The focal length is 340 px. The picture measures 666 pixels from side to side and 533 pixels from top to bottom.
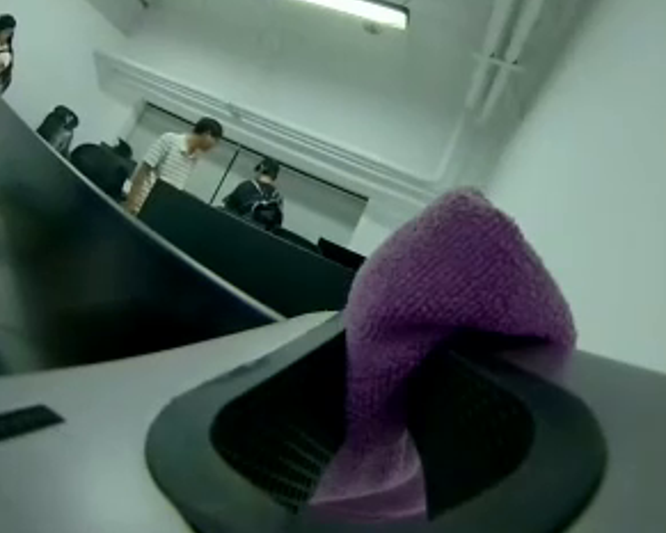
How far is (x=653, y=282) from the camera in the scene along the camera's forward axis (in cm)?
56.1

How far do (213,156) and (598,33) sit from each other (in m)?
4.303

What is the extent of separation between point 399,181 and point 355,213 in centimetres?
73.1

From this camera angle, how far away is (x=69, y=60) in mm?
3708

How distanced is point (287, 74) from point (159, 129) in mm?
2126

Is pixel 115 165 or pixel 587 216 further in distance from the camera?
pixel 115 165

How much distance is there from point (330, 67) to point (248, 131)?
1.212 m

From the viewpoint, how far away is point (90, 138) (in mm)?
4416

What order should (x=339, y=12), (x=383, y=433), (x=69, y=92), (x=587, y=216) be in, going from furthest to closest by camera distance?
(x=69, y=92)
(x=339, y=12)
(x=587, y=216)
(x=383, y=433)

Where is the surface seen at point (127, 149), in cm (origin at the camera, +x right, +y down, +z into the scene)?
(-202.2, -99.5, 300.6)

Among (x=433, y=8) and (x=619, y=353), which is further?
(x=433, y=8)

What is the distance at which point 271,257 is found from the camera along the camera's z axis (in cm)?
65.2

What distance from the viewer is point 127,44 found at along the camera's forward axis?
4194mm

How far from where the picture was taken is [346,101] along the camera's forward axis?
3.423 metres

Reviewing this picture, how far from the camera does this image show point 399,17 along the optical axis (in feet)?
6.269

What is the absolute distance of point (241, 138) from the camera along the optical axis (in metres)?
3.992

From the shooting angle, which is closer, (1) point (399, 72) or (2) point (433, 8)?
(2) point (433, 8)

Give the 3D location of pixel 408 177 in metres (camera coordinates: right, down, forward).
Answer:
(0.692, -0.800, 3.050)

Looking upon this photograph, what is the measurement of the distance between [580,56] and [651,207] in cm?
132.8

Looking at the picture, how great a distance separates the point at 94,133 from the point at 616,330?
5.938 metres

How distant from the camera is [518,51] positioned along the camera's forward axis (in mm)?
1731

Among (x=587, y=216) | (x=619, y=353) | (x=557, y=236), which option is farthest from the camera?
(x=557, y=236)

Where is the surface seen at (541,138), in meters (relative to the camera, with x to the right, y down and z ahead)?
(1.291, -0.725, 1.790)
